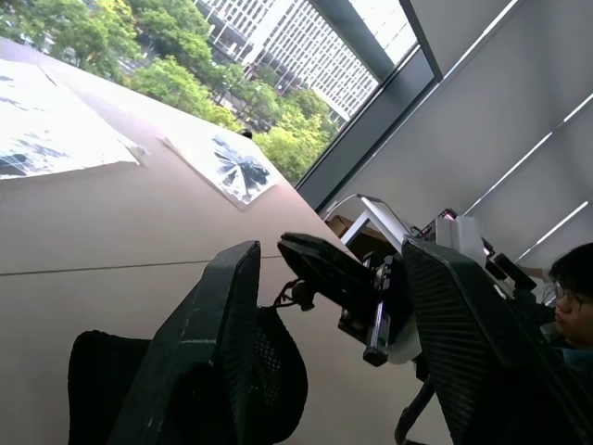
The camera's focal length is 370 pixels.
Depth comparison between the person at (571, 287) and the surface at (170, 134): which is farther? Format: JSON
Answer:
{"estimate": "person at (571, 287)"}
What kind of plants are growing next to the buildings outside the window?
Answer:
Green leafy trees
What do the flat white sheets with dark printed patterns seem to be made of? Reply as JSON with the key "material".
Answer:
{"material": "paper"}
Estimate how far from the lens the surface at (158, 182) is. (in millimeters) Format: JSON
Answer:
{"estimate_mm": 461}
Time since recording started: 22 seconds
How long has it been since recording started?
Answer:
It has been 22 seconds since recording started.
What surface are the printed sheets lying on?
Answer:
A pale tabletop
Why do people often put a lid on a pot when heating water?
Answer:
A lid keeps heat in, so the water boils sooner.
